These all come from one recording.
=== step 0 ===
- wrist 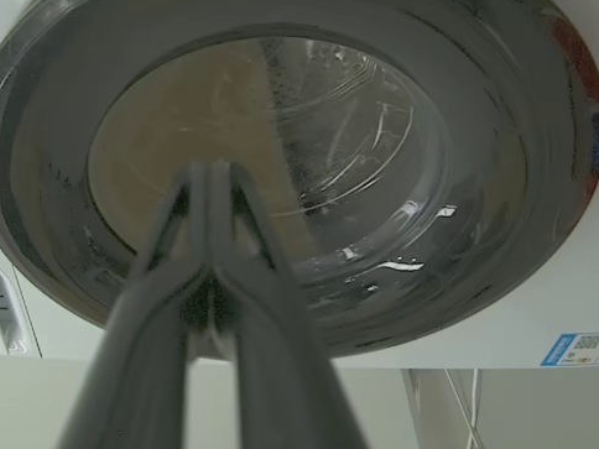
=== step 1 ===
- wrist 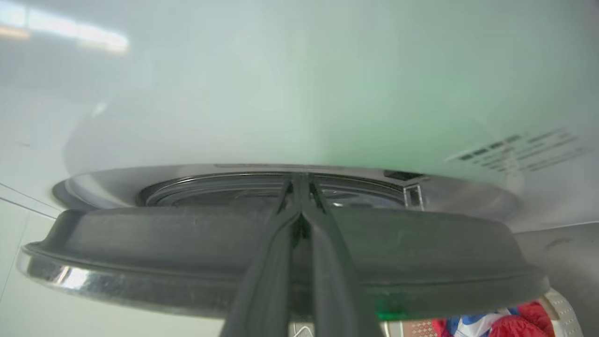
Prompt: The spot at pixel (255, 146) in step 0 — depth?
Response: 54.7 centimeters.

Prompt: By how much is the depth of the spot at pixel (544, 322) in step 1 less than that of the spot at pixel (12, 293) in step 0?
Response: 29.0 centimeters.

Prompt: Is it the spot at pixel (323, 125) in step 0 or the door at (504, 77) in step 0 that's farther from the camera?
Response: The spot at pixel (323, 125) in step 0.

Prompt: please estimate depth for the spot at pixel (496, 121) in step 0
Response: 44.6 centimeters.

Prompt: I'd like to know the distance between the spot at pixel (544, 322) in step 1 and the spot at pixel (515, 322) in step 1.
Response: 3.8 centimeters.

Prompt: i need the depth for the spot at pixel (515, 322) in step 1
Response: 36.2 centimeters.

